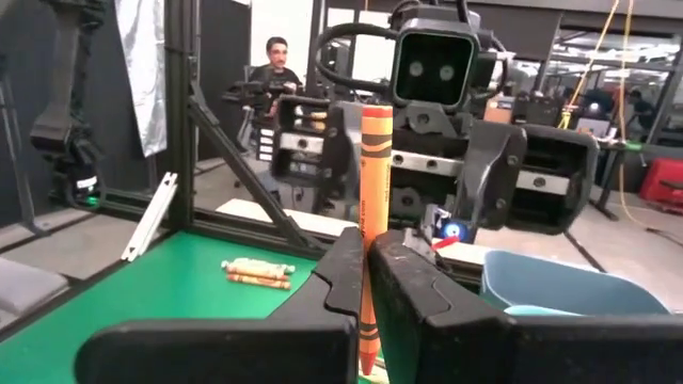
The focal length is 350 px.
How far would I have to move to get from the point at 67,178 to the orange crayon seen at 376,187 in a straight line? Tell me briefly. Around 0.74 meters, point to point.
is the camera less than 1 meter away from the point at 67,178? yes
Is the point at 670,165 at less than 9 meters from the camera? yes
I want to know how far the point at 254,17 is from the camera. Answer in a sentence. Its depth is about 3.44 meters.
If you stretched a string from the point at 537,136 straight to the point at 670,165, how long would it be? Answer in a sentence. I'd say 5.10 meters.
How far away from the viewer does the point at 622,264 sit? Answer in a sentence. That's 2.58 meters.
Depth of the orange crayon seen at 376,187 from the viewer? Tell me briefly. 0.10 meters.
